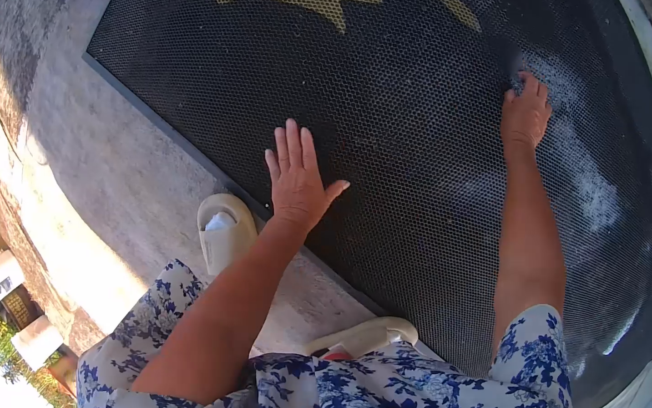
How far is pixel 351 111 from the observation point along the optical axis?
442 millimetres

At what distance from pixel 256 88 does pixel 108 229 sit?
605mm

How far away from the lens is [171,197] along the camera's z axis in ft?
1.840

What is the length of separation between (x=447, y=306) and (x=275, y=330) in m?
0.426

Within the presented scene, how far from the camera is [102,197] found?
23.36 inches

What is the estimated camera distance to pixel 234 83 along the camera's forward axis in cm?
44.6

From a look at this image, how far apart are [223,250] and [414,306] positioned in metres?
0.419

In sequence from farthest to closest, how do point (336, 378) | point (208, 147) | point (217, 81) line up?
point (208, 147), point (217, 81), point (336, 378)

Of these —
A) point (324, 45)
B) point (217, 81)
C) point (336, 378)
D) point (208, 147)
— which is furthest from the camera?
point (208, 147)

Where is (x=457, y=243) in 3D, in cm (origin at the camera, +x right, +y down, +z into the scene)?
(25.7, 7.4, 49.9)

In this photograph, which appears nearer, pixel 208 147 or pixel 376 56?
pixel 376 56

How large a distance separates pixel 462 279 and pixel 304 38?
1.758 ft

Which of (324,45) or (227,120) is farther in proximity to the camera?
(227,120)

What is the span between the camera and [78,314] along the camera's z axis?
3.185 feet

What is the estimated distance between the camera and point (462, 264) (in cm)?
50.9

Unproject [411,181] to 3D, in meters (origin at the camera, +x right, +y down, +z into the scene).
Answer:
(0.149, -0.039, 0.473)

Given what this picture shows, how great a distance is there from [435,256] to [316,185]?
0.280m

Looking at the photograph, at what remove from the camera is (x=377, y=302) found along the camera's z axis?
577 mm

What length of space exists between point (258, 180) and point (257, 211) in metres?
0.064

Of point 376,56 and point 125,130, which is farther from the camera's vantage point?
point 125,130

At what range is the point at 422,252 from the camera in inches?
20.22

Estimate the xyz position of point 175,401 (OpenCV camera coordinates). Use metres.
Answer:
(-0.112, 0.156, 0.157)

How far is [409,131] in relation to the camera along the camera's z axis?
0.443 m
